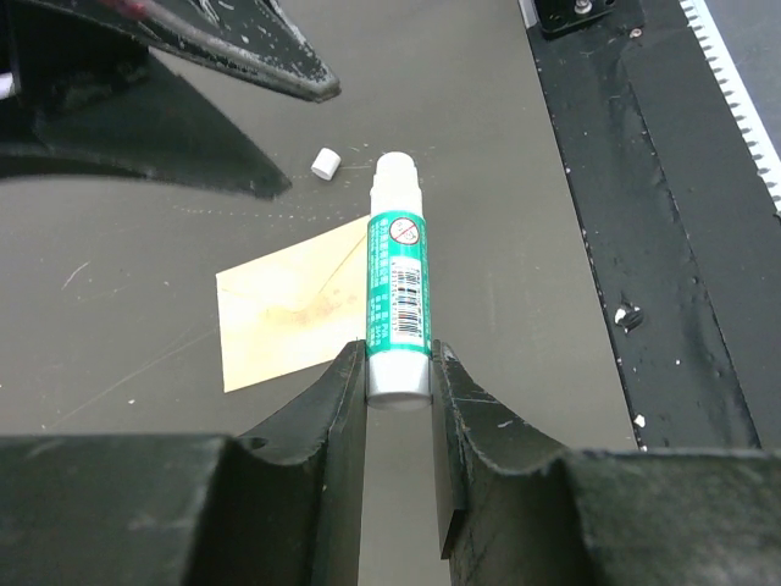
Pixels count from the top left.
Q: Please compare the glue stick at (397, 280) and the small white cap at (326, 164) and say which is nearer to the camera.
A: Pretty sure it's the glue stick.
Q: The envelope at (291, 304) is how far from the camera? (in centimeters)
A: Its depth is about 39.9 cm.
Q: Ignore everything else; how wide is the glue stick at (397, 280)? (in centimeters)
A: It's about 1.8 cm across.
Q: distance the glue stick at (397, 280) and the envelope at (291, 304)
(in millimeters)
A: Around 274 mm.
